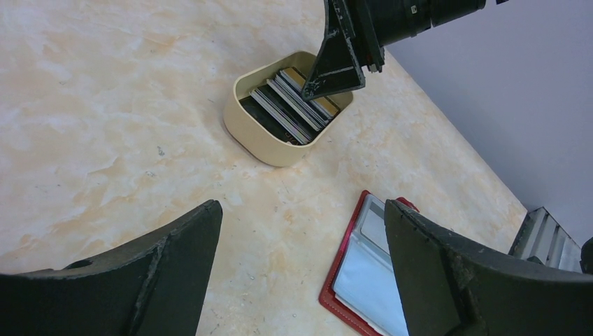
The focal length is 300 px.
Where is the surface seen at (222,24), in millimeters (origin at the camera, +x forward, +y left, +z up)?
(425, 112, 203)

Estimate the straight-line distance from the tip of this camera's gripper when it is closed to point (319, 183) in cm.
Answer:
19.5

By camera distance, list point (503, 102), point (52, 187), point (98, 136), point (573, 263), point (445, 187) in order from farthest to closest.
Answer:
point (503, 102) > point (573, 263) > point (445, 187) > point (98, 136) > point (52, 187)

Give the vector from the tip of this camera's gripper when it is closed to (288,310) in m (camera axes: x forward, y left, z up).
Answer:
(0.095, 0.010, -0.096)

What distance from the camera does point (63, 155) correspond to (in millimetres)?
222

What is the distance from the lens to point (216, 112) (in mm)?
325

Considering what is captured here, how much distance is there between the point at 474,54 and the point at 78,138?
74.1 cm

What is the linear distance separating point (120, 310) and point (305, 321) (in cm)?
20.6

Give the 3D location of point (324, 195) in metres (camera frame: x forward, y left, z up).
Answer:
(0.336, -0.025, -0.030)

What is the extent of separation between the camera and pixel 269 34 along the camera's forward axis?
475 mm

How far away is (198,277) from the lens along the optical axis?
118mm

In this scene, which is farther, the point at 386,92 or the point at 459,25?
the point at 459,25

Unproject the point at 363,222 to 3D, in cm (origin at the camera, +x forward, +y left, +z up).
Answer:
(32.5, -6.7, -5.9)

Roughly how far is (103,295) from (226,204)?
0.687 feet

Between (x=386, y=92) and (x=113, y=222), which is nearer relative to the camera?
(x=113, y=222)

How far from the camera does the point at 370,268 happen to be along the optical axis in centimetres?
29.8

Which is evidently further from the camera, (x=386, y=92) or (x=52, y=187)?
(x=386, y=92)

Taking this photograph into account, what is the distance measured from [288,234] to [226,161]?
0.09 meters

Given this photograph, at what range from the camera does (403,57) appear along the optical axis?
0.77m

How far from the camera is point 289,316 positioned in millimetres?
241

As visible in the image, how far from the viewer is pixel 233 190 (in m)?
0.28

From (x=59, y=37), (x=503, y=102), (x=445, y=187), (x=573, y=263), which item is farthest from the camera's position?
(x=503, y=102)

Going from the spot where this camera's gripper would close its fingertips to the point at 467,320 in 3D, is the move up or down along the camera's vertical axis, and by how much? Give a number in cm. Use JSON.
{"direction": "down", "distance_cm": 1.8}

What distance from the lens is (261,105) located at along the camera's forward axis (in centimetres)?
34.1

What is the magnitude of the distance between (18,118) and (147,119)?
8.8 cm

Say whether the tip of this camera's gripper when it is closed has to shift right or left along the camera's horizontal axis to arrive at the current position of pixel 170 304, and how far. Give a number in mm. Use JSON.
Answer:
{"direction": "left", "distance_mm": 41}

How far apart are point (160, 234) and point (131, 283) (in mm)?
28
